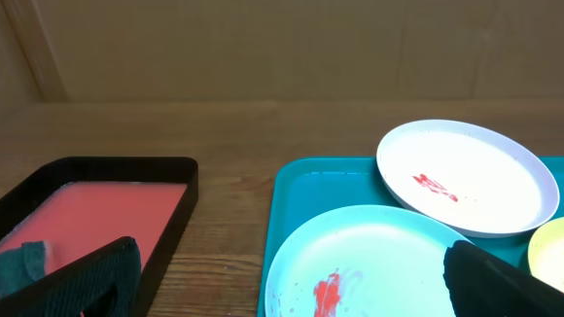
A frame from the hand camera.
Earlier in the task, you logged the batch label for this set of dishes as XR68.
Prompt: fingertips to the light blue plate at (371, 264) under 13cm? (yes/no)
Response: No

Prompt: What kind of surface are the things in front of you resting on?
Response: A brown wooden tabletop

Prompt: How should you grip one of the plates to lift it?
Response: Pinch it gently by the rim

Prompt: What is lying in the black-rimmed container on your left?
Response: A dark teal cloth-like item

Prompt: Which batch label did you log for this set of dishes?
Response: XR68

